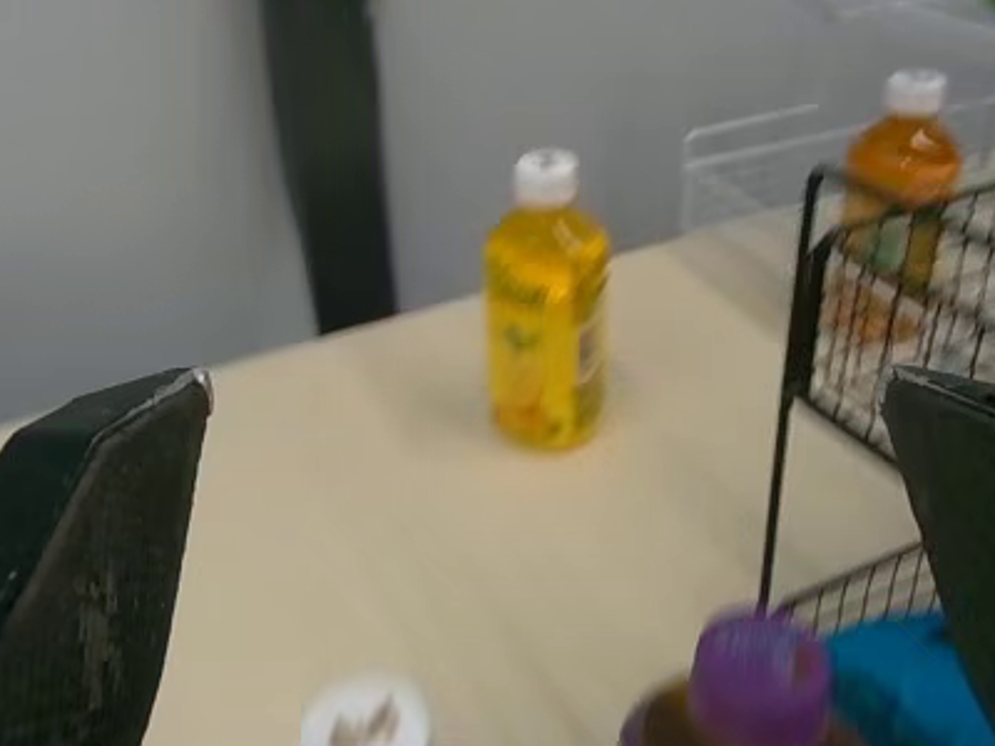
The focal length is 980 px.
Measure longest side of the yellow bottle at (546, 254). Approximately 154 millimeters
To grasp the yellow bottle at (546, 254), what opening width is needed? Approximately 58 millimeters
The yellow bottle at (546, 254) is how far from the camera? Approximately 468 millimeters
